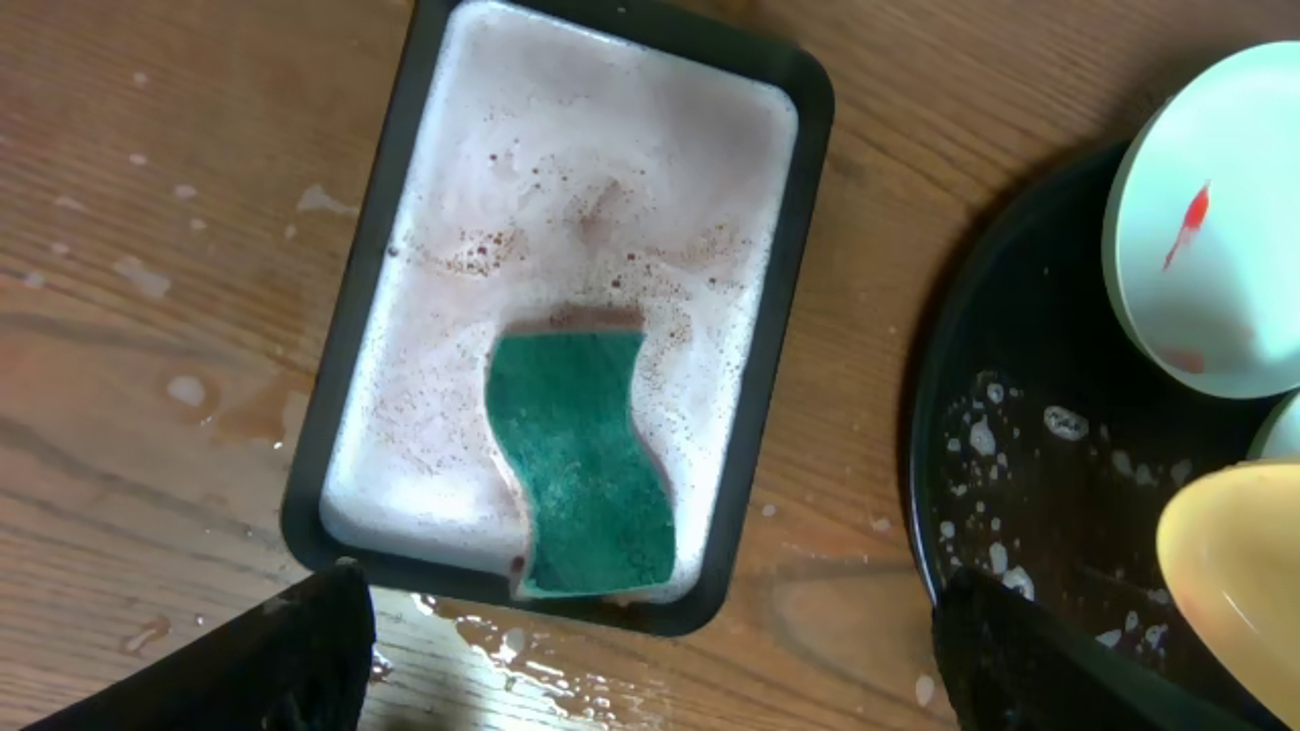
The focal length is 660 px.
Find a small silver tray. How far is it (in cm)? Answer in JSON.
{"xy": [774, 321], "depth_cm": 31.5}
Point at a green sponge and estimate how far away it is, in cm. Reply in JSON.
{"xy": [583, 461], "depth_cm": 28.5}
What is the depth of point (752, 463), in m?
0.305
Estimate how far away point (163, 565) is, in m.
0.282
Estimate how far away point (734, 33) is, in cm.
28.9
